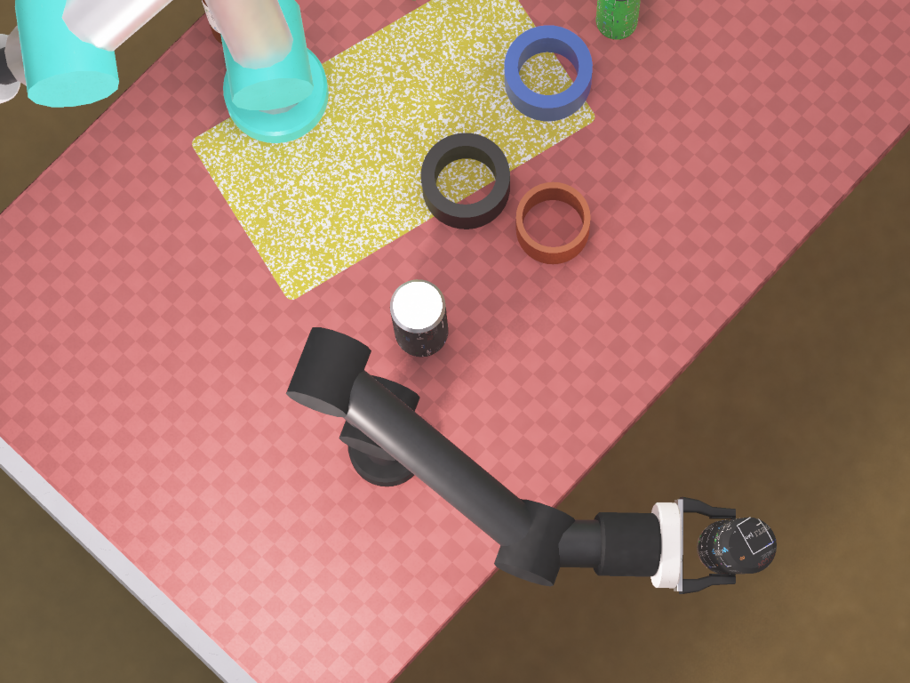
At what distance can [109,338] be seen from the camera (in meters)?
2.971

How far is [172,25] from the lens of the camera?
3793 mm

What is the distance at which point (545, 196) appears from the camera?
298.3cm

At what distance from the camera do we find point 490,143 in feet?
9.751

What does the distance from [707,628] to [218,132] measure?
3.533 ft

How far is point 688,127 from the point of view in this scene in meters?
3.022

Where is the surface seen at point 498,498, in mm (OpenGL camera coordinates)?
(49, -173, -2655)

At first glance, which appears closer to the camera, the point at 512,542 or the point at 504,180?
the point at 512,542

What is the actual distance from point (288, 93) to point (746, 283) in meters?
0.608

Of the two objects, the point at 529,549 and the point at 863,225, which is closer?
the point at 529,549

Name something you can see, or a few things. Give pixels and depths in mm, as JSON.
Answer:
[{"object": "jar", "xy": [737, 546], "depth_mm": 2656}]

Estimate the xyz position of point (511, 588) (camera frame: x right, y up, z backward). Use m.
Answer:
(0.083, -0.364, -3.553)

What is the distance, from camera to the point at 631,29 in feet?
9.956

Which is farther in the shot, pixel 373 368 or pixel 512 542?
pixel 373 368

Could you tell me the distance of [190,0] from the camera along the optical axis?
3.803 metres

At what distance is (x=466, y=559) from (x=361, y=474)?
0.532ft

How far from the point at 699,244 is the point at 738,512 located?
70.9 centimetres

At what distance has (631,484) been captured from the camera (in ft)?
11.773
